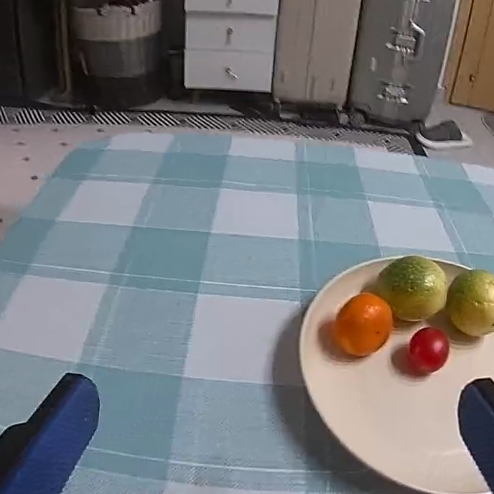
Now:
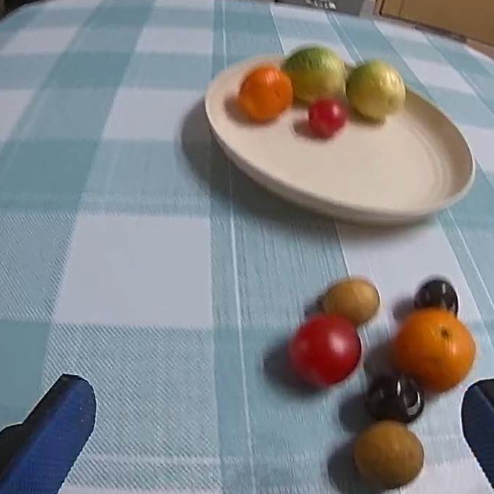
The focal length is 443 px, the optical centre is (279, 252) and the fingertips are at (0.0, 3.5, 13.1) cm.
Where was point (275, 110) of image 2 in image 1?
[374, 347]
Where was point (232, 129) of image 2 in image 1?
[326, 363]
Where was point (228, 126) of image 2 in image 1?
[323, 359]
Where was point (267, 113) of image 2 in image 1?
[366, 351]
